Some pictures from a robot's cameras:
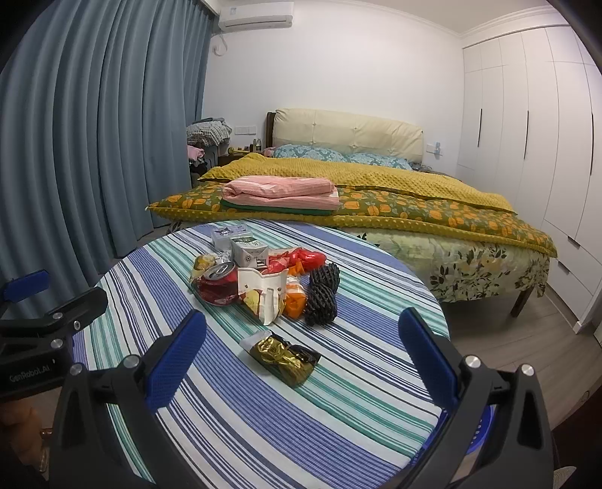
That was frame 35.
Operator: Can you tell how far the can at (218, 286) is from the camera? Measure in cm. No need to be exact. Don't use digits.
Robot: Thirty-three centimetres
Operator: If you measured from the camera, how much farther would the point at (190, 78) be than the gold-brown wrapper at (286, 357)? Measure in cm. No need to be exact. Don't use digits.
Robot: One hundred fifty-seven centimetres
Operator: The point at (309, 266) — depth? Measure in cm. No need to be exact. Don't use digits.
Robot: Forty-four centimetres
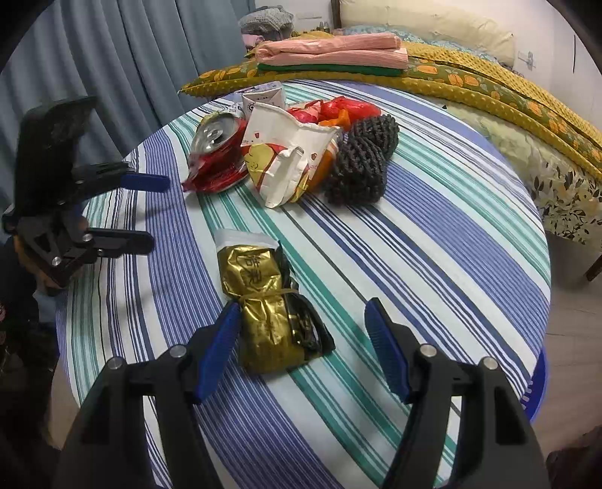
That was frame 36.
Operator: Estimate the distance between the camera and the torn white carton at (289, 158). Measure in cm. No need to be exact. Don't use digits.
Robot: Eighteen centimetres
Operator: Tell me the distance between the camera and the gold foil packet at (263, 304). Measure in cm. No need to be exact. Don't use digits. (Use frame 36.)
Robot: Twelve centimetres
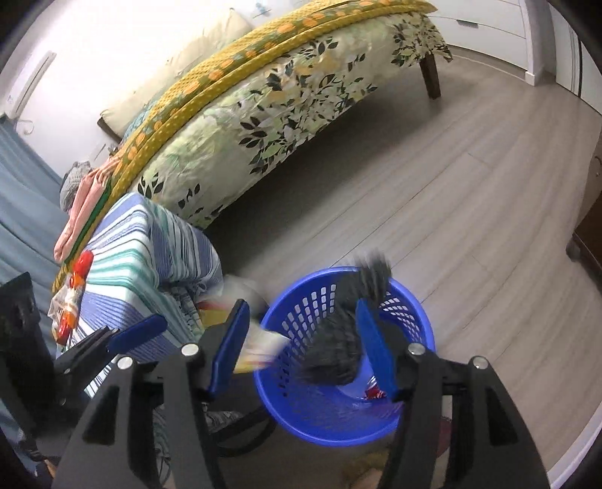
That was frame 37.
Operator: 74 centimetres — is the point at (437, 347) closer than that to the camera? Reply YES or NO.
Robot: YES
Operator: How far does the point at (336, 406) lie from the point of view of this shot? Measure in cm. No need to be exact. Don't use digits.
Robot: Thirty-seven centimetres
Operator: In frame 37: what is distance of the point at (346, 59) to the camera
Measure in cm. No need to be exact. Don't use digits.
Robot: Forty-eight centimetres
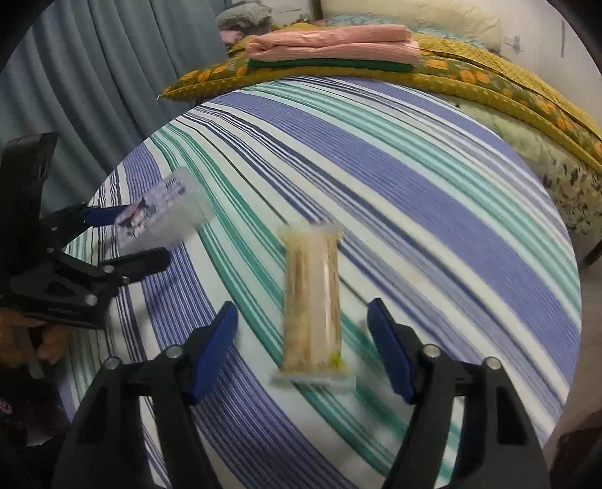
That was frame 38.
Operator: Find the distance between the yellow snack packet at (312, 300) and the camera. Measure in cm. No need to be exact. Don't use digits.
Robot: Eleven centimetres
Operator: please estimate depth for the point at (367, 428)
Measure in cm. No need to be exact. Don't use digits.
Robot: Nine centimetres
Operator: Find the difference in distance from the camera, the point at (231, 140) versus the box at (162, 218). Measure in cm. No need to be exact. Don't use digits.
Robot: Ten centimetres
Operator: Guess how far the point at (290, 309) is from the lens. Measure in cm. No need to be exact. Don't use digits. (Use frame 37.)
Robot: Thirty-seven centimetres
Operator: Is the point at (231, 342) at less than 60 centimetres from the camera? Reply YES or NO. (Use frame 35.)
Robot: YES
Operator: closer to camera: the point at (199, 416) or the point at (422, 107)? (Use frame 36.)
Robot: The point at (199, 416)
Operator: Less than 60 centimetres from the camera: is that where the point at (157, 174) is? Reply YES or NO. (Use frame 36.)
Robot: YES
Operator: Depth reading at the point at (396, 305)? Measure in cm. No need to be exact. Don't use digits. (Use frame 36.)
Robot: Thirteen centimetres
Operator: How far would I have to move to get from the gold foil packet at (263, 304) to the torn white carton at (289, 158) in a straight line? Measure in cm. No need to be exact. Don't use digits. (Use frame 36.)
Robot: Twelve centimetres
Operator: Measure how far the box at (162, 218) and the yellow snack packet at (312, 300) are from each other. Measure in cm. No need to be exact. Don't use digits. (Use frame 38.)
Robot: Thirteen centimetres
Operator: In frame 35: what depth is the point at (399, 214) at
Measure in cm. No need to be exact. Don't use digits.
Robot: Sixty-eight centimetres
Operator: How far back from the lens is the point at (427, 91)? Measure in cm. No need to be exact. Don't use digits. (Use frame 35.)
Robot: One hundred ninety-eight centimetres
